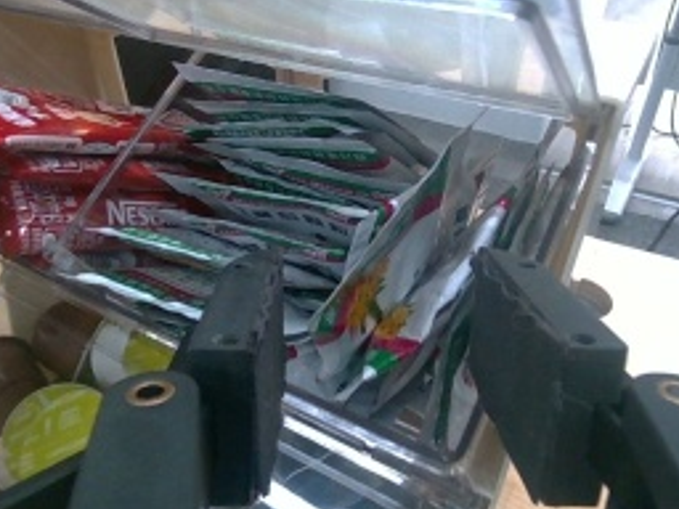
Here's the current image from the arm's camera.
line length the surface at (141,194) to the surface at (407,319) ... 3.9 inches
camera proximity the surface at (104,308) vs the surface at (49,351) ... the surface at (104,308)
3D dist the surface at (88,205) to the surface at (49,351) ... 6.4 inches
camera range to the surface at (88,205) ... 7.0 inches
